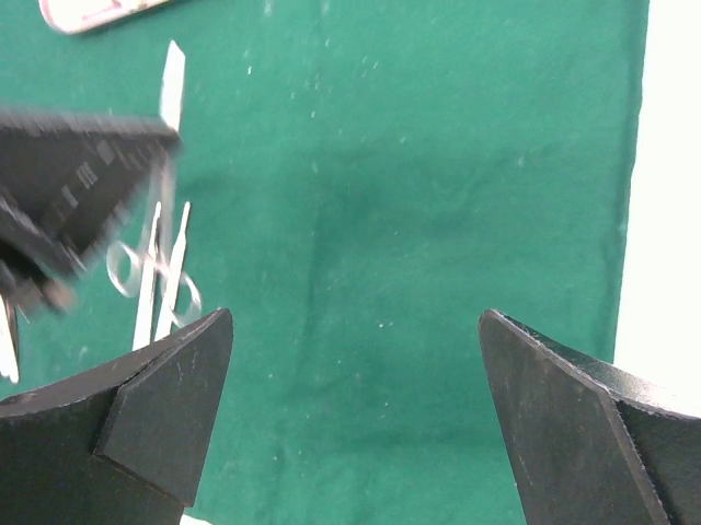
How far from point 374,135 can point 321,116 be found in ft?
0.128

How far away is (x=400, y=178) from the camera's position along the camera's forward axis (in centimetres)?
26.9

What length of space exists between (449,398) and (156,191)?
25.6cm

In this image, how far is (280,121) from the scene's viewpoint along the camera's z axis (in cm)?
29.1

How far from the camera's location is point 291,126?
0.949 ft

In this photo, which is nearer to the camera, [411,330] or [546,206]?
[546,206]

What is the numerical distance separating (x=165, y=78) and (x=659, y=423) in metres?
0.358

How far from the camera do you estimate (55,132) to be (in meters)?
0.165

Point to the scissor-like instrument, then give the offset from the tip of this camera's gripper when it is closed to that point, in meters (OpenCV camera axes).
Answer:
(153, 272), offset (-0.154, -0.015, 0.175)

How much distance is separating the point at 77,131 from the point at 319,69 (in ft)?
0.526

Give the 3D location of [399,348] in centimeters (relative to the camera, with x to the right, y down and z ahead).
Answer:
(2.5, 5.0, 27.1)

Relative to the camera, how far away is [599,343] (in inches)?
9.36

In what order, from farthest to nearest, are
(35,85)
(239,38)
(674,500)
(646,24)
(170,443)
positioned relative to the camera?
(35,85) > (239,38) > (646,24) > (170,443) > (674,500)

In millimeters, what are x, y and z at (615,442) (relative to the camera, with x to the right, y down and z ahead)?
(43, 29, 71)

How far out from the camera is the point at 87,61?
1.114 feet

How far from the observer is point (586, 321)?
0.785ft

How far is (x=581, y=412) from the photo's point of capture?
0.082 meters
